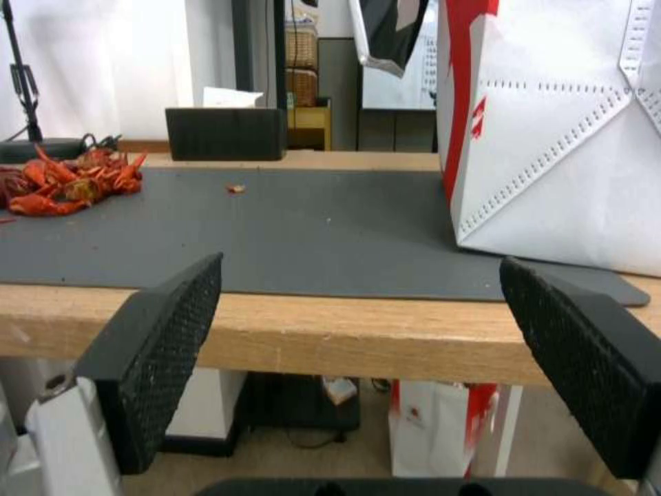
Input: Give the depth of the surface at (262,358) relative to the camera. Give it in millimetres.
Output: roughly 197 millimeters
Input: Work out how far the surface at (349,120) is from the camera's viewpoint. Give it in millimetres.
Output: roughly 2627 millimeters
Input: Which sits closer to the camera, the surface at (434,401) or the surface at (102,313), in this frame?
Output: the surface at (102,313)
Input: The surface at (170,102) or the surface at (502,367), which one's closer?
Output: the surface at (502,367)
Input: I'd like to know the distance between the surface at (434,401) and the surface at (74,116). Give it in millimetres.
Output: roughly 1115 millimeters
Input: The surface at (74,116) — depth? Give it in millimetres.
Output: roughly 852 millimeters
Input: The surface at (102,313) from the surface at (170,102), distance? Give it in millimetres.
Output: roughly 725 millimeters
